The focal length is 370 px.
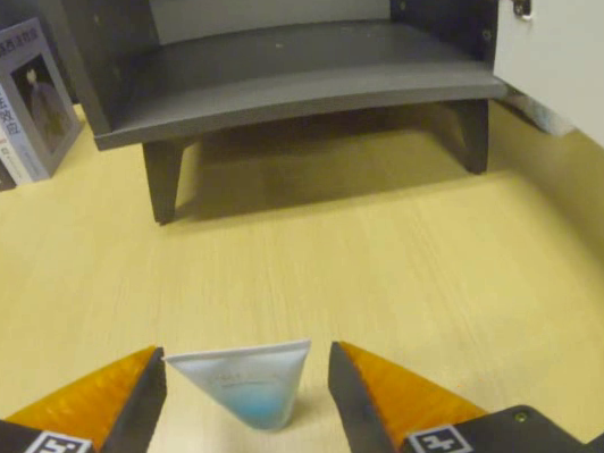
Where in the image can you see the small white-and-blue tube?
[245,380]

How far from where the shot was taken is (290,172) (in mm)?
127

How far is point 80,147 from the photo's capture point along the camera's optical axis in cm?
15.3

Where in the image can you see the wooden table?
(421, 265)

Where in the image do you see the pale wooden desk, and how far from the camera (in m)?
(308, 265), 0.098 m

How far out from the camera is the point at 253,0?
14.1 centimetres

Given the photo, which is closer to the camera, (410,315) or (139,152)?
(410,315)

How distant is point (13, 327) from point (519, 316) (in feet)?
0.461

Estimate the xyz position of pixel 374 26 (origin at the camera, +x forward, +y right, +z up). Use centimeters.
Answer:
(13.9, 3.5, 9.9)

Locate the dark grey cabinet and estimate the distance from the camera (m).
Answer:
[262, 15], 0.147 m

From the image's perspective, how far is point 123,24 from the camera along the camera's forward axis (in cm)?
9.3

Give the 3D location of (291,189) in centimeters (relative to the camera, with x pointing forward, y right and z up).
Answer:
(12.1, -0.3, 1.4)

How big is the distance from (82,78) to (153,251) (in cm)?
6.0

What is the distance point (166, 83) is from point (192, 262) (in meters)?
0.062

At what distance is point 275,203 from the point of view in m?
0.116

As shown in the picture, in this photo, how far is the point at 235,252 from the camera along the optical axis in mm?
102

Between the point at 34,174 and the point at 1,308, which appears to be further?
the point at 34,174

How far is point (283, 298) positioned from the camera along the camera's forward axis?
9.1cm

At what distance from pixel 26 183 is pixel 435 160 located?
171mm

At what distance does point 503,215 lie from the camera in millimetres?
107
